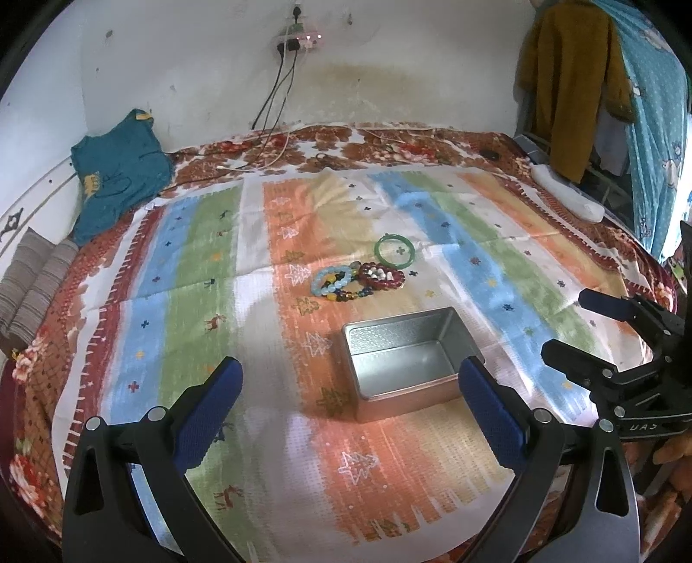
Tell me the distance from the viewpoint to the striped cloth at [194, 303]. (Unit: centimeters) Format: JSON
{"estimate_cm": 36.6}

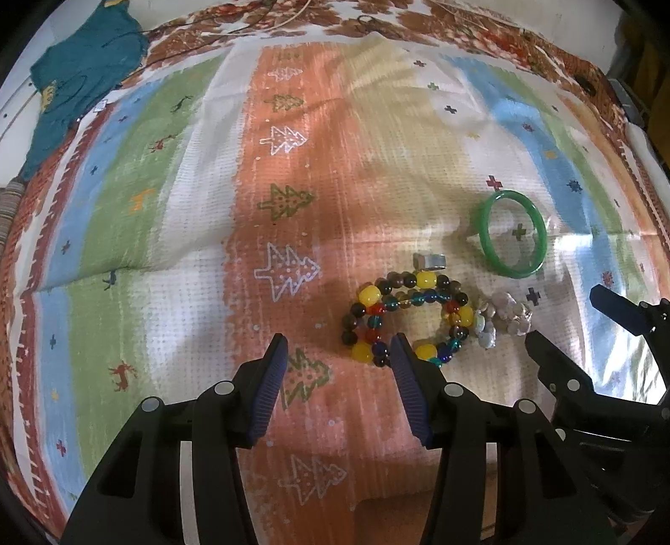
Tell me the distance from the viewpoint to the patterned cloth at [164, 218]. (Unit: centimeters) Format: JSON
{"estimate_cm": 18.0}

